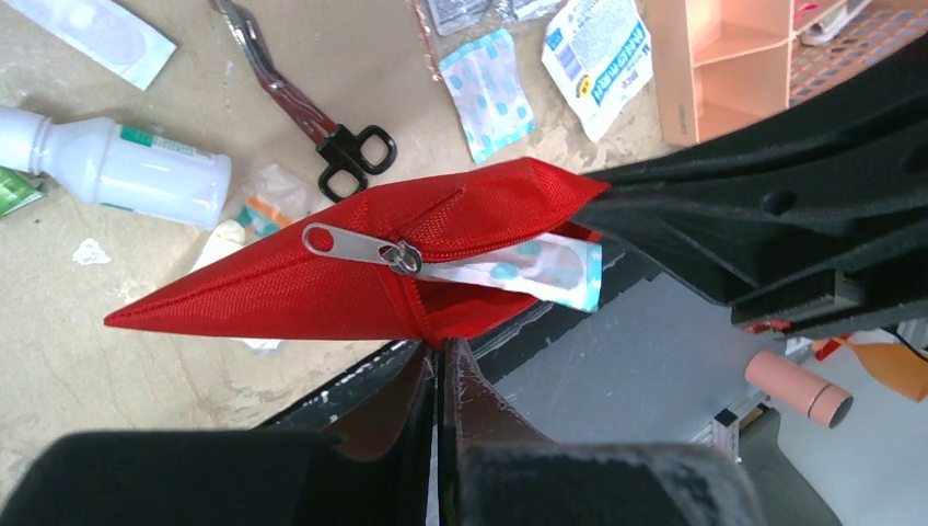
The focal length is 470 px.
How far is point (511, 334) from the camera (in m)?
0.476
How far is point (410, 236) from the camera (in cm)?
12.4
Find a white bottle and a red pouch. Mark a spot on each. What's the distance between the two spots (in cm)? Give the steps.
White bottle: at (120, 167), depth ≈ 23.4 cm
Red pouch: at (275, 293), depth ≈ 13.5 cm
Gap across the image ≈ 13.3 cm
Depth gap = 23.4 - 13.5 = 9.9 cm
Straight-line distance = √(gap across the image² + depth gap²) = √(13.3² + 9.9²) = 16.6 cm
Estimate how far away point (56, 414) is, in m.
0.304
